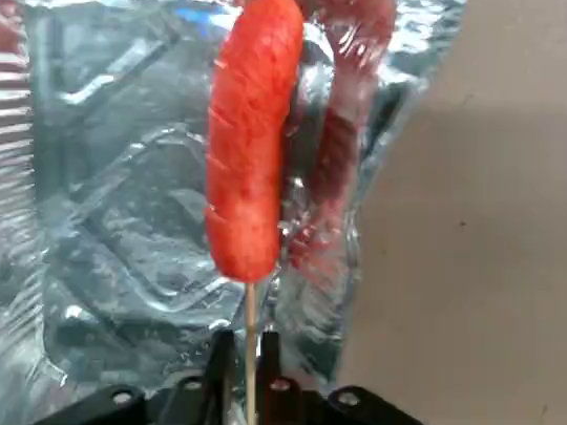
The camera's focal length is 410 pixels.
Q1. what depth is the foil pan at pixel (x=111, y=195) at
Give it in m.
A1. Roughly 0.163 m from the viewpoint.

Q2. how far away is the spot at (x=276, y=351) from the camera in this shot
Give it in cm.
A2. It's 13.3 cm away.

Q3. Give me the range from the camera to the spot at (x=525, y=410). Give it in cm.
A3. I'd estimate 21.1 cm.

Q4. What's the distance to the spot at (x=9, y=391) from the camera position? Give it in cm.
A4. It's about 18.5 cm away.

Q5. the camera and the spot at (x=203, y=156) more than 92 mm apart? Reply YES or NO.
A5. YES.

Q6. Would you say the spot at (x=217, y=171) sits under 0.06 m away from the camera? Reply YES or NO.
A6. NO.

